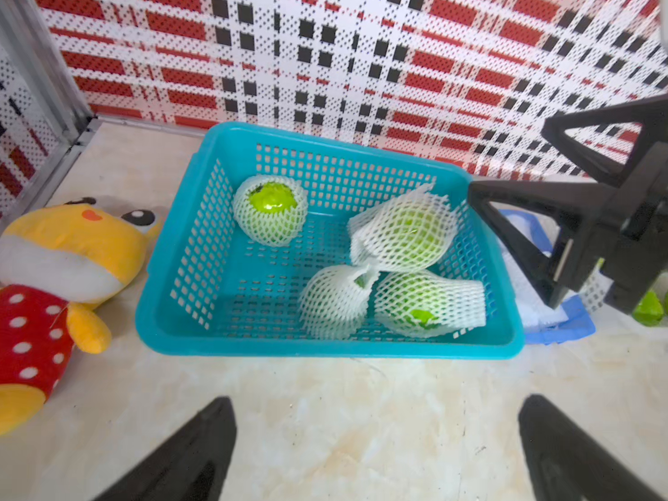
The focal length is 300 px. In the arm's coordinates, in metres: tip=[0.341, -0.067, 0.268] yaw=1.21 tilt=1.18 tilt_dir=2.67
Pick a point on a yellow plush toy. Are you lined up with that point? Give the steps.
Yellow plush toy: at (33, 293)
Spot straight below the gripper: (309, 479)
Gap right in the image ≈ -0.247 m
Gap up in the image ≈ 0.109 m
Image right, in the arm's axes = (cos(yaw), sin(yaw)) = (cos(1.21), sin(1.21)) = (0.353, 0.936)
Image up, in the arm's axes = (-sin(yaw), cos(yaw)) = (-0.936, 0.353)
Move = gap right * image right + gap up * image up = -0.247 * (0.353, 0.936) + 0.109 * (-0.936, 0.353) = (-0.189, -0.193) m
New position = tip + move = (0.341, -0.067) + (-0.189, -0.193) = (0.152, -0.260) m
Distance to move = sqrt((-0.189)^2 + (-0.193)^2) = 0.270 m
Lined up (within 0.02 m)? 0.270 >= 0.02, so no
